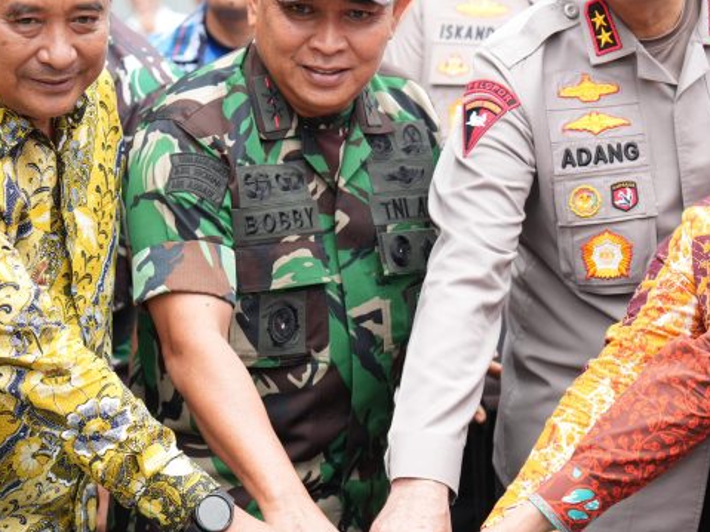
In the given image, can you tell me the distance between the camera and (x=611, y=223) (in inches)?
138

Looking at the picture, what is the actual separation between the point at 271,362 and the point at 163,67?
130 cm

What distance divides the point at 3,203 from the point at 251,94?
0.54 meters

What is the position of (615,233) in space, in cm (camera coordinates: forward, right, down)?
(350, 48, -6)

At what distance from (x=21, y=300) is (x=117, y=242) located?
552 millimetres

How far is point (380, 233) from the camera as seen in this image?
3.47 m

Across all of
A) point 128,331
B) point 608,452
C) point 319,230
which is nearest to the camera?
point 608,452

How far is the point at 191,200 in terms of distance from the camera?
332 centimetres

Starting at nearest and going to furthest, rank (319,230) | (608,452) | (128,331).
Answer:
(608,452), (319,230), (128,331)

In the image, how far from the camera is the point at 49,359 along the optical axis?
9.74ft

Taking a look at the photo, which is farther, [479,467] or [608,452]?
[479,467]

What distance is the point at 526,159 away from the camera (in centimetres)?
350

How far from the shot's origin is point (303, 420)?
135 inches

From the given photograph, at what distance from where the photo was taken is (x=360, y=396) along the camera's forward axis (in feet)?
11.4

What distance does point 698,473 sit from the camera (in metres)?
3.41

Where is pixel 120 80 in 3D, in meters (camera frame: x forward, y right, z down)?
(4.29, -0.52, -0.41)

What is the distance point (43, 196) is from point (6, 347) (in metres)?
0.36

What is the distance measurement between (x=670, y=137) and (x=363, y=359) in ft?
2.30

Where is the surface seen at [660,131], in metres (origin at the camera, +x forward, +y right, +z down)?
(3.53, 0.56, -0.25)

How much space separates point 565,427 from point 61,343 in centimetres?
80

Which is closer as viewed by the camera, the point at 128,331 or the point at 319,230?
the point at 319,230

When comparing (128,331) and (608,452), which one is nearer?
(608,452)

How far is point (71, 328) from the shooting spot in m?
3.09
